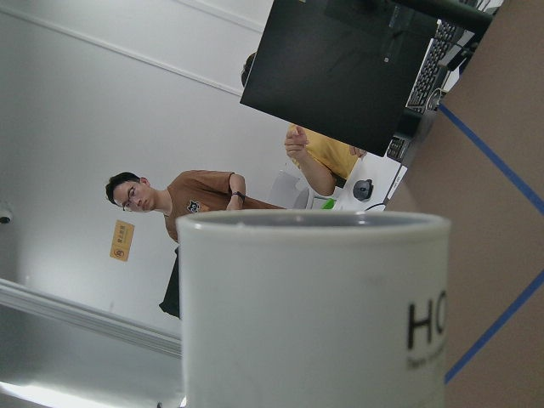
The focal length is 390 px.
Measured from the camera, pixel 203,16 is 243.2cm away.
Of pixel 510,33 and pixel 271,279, the more remote from the camera is pixel 510,33.
Pixel 316,120 appears at a camera distance of 78.0cm.
In this photo, of pixel 377,373 and pixel 532,328, the one closer to the camera is pixel 377,373.
Relative to the camera, pixel 294,93 sits at a depth of 76.5cm.
The distance separating pixel 294,93 and pixel 203,16 is roughly 197.1cm.
From pixel 510,33 to pixel 532,328 it is 42.3cm.
Taking depth into account, pixel 377,373 and pixel 271,279 are 3.9cm apart.
